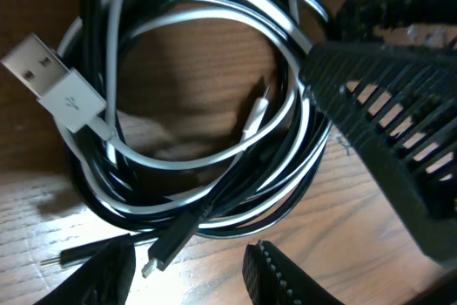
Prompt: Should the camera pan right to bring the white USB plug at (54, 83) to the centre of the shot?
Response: no

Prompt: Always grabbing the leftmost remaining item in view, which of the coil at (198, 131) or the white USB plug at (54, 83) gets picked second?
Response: the coil

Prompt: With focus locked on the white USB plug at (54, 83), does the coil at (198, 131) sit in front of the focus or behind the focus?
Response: behind the focus

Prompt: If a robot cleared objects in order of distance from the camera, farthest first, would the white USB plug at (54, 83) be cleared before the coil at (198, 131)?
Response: no

